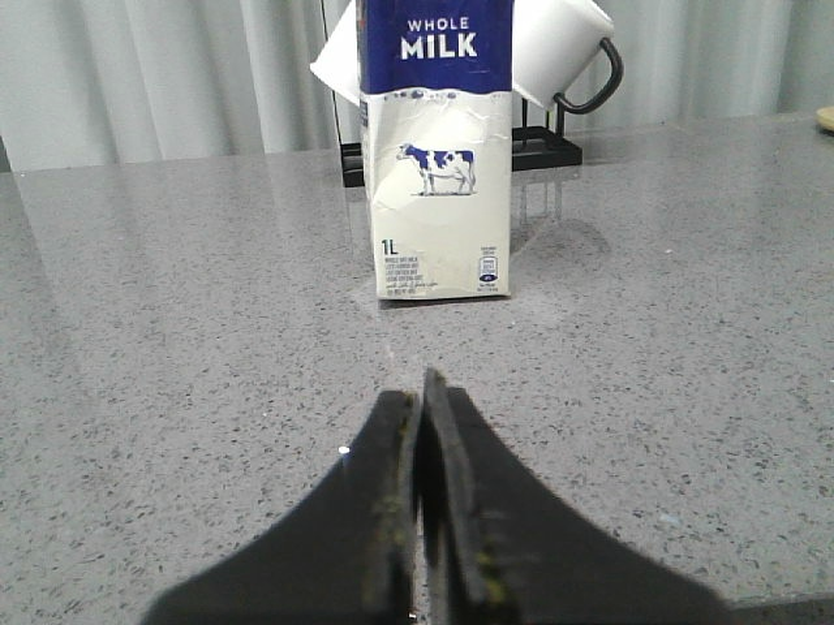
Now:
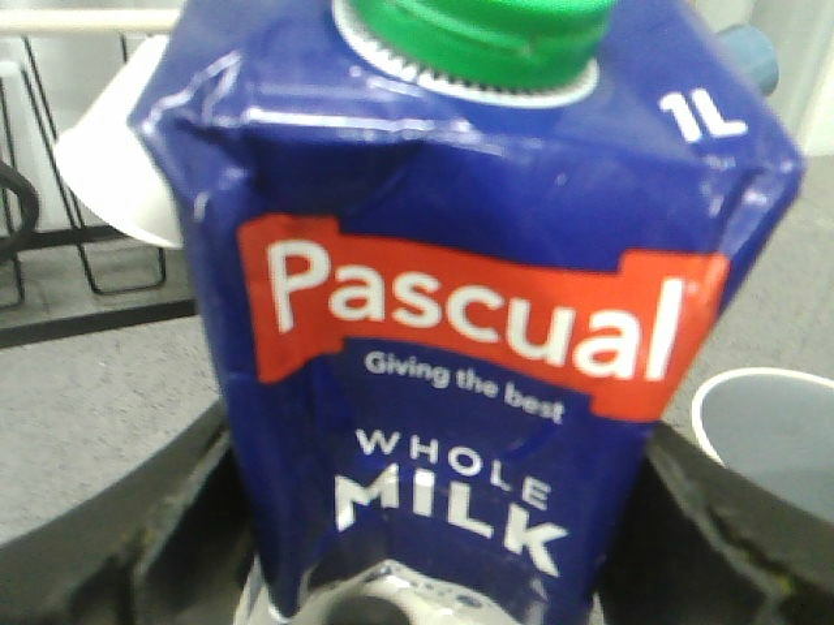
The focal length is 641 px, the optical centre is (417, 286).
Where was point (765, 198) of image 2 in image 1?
out of view
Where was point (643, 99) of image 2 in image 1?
out of view
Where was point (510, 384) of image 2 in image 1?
out of view
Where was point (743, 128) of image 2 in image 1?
out of view
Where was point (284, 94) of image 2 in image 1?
out of view
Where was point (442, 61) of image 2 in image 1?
out of view
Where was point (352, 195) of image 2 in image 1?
out of view
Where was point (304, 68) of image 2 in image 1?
out of view
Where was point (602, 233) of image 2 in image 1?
out of view
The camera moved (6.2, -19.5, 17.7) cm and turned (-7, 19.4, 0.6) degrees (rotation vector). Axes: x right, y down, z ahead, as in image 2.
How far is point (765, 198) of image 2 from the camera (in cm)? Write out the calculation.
Same point in image 1: out of view, so can't triangulate
Depth ≈ 6.8 cm
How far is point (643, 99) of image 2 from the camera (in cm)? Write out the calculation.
Same point in image 1: out of view, so can't triangulate
Depth ≈ 7.3 cm
